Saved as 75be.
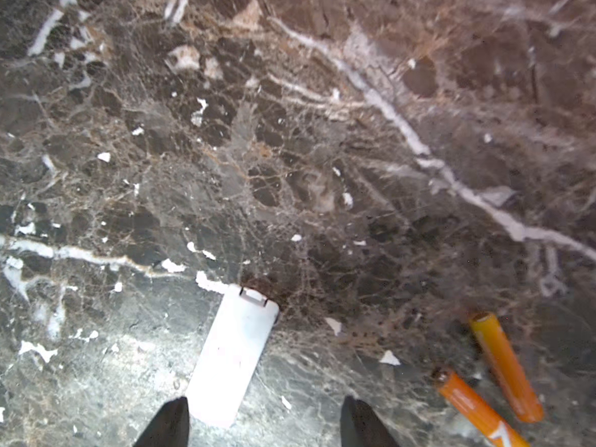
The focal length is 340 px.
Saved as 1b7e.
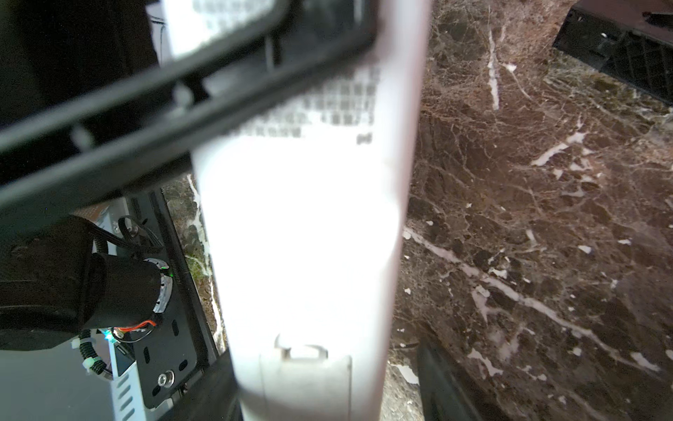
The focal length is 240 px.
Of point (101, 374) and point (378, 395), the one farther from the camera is point (101, 374).
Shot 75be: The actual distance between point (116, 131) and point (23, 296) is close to 89 mm.
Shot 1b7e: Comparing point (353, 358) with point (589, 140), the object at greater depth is point (589, 140).
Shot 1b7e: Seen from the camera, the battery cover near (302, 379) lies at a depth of 66 mm.
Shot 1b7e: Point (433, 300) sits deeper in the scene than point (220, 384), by 106 mm.
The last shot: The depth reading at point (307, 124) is 44 mm.
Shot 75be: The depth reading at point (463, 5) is 166 mm.
